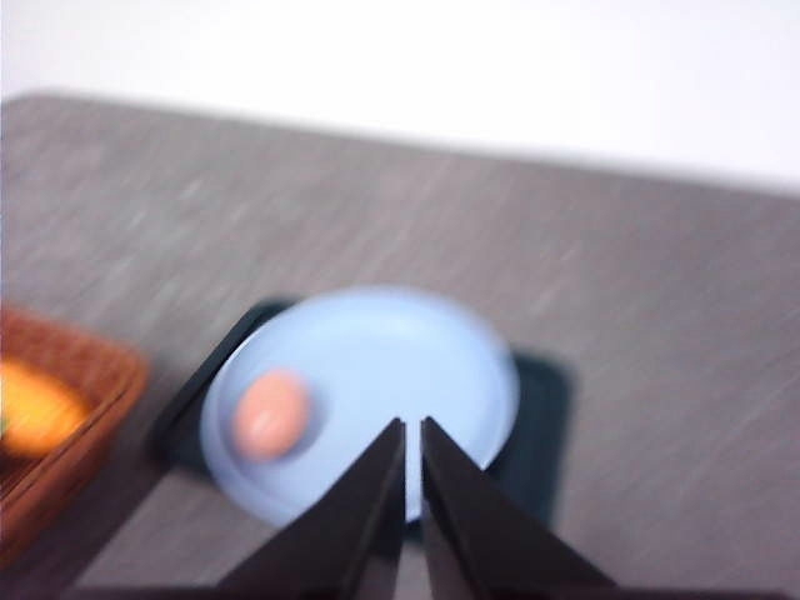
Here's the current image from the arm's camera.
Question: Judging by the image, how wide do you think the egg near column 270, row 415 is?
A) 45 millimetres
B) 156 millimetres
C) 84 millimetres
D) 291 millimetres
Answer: A)

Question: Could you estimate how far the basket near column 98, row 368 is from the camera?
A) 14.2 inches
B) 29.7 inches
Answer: A)

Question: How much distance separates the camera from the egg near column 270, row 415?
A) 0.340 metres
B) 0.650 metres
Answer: A)

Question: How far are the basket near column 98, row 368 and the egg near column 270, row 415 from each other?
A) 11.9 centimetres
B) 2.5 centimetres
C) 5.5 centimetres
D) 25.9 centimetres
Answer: A)

